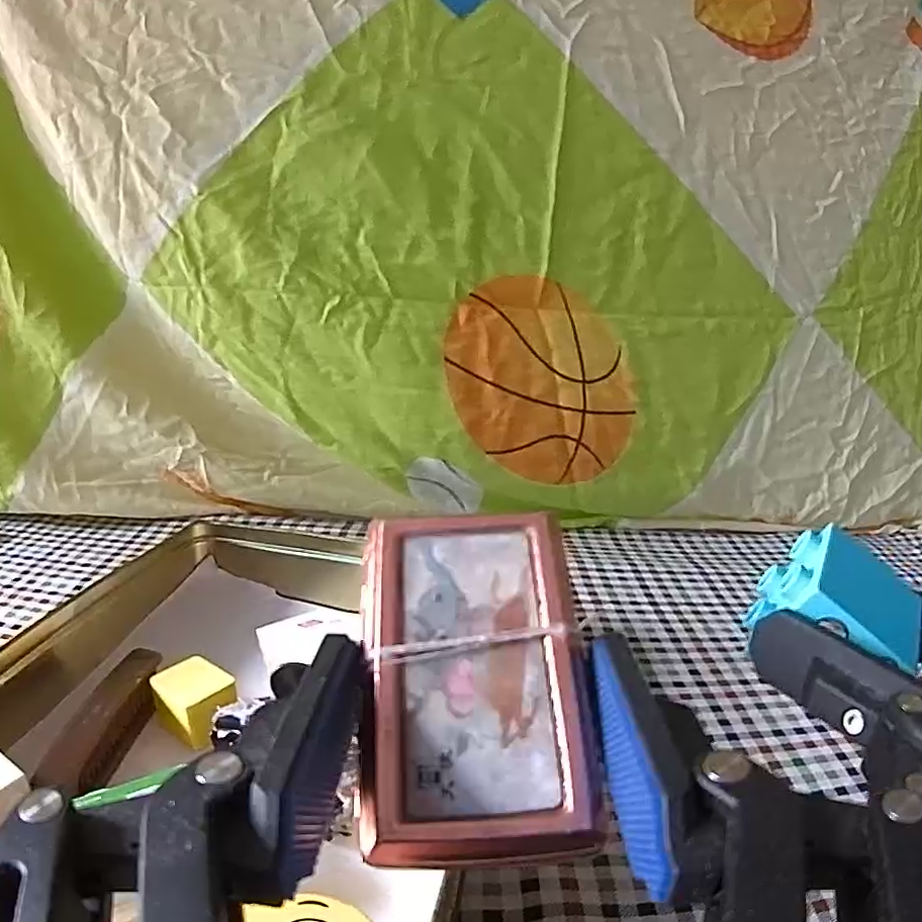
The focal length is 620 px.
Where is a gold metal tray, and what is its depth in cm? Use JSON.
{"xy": [15, 662], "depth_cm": 20.3}
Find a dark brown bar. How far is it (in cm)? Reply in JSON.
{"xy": [106, 718], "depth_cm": 20.1}
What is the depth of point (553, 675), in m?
0.110
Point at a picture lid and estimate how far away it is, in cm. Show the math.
Pixel: (475, 677)
Opposite edges: (375, 695), (582, 685)
Size in pixels = √((582 - 375)² + (695 - 685)²) = 207 px
Physical size ≈ 3.8 cm
Distance from the camera = focal length × physical size / size in pixels = 620 × 3.8 / 207 = 11.4 cm
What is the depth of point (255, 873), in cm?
6.5
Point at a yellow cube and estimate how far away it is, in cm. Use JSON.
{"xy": [192, 693], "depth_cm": 22.9}
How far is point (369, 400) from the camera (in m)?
0.451
